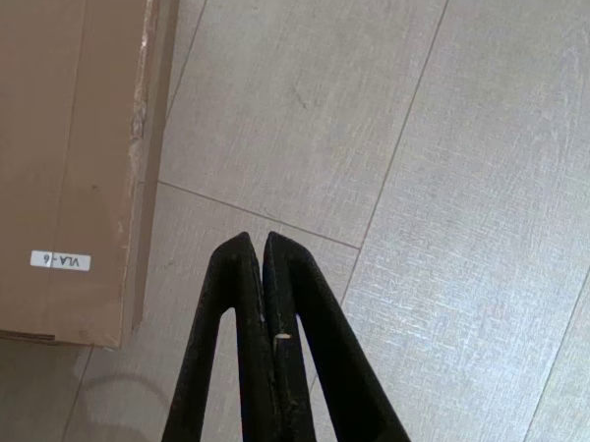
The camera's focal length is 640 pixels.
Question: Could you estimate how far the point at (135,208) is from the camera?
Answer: 452 millimeters.

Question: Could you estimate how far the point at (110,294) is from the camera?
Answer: 437 millimeters.

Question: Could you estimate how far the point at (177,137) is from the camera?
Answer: 625 millimeters.

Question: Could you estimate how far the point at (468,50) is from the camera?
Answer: 664 millimeters.

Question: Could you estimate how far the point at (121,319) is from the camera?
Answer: 437 millimeters.

